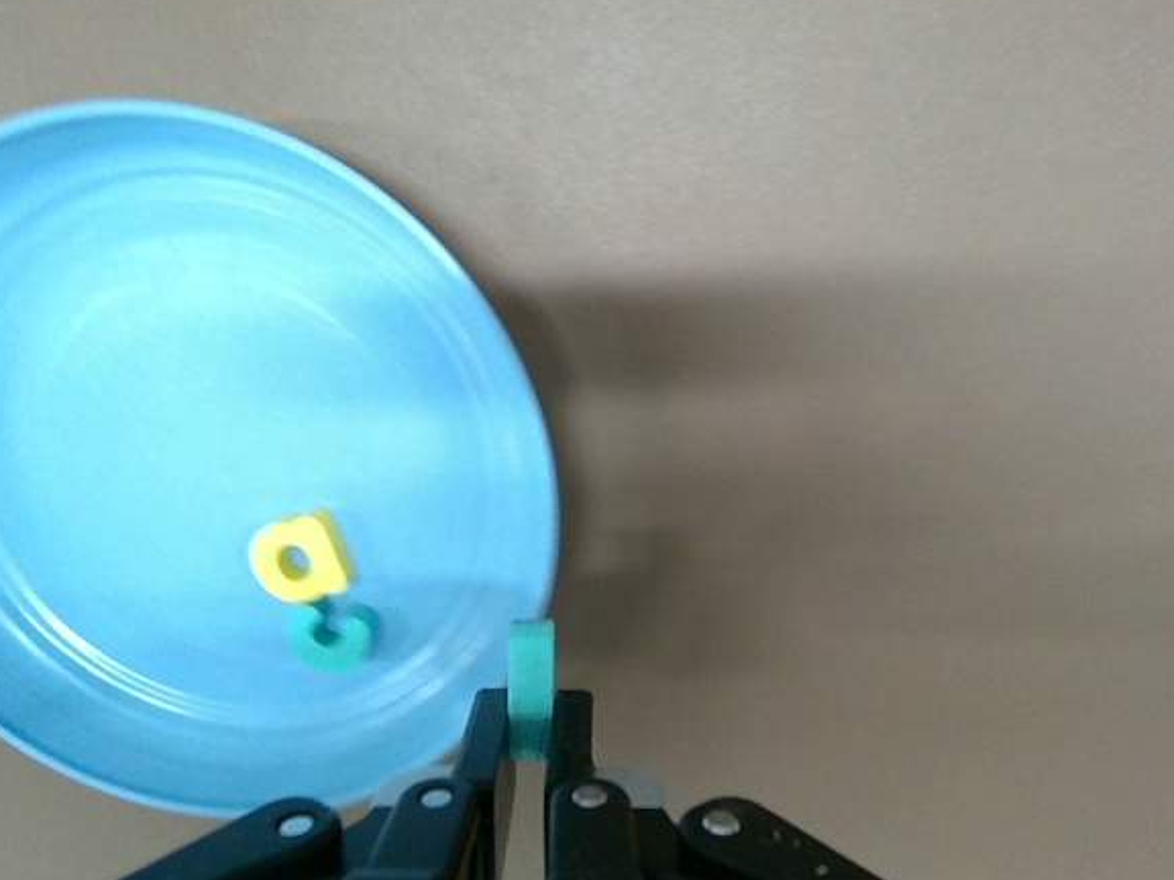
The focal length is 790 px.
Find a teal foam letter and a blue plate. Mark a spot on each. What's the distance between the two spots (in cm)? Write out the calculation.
Teal foam letter: at (530, 683), depth ≈ 14.8 cm
Blue plate: at (109, 304), depth ≈ 21.3 cm
Difference across the image ≈ 14.5 cm
Depth difference = 21.3 − 14.8 = 6.5 cm
Straight-line distance = √(difference across the image² + depth difference²) = √(14.5² + 6.5²) = 15.9 cm
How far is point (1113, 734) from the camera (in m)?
0.237
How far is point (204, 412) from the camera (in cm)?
22.1
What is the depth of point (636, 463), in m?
0.222
